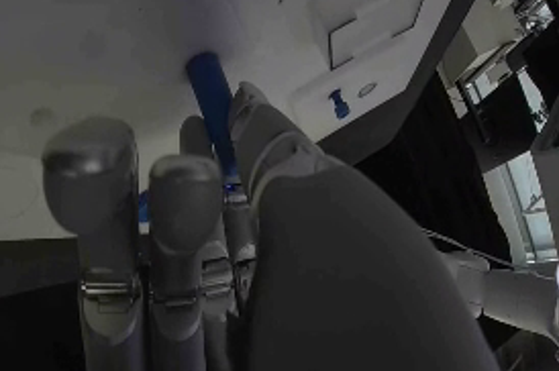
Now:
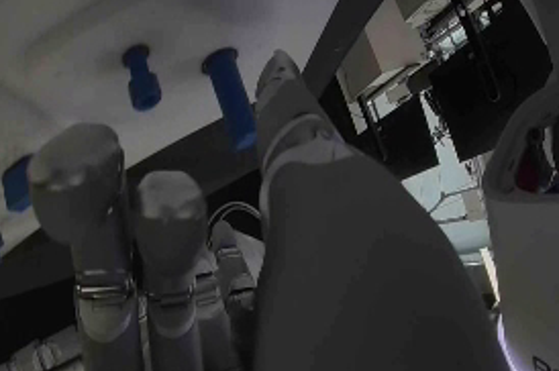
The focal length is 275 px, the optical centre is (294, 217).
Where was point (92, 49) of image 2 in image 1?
[318, 91]
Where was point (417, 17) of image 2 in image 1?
out of view
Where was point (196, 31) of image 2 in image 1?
[360, 77]
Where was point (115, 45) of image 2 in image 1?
[327, 89]
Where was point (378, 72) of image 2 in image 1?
[474, 55]
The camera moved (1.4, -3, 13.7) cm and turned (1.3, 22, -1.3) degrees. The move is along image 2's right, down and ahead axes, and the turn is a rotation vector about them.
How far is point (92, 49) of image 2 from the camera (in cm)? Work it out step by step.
Match in image 1: (318, 91)
Lens distortion: too large to triangulate
Estimated depth ≈ 8.2 cm
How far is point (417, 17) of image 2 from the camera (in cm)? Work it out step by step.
Match in image 1: out of view, so can't triangulate
Estimated depth ≈ 89.6 cm
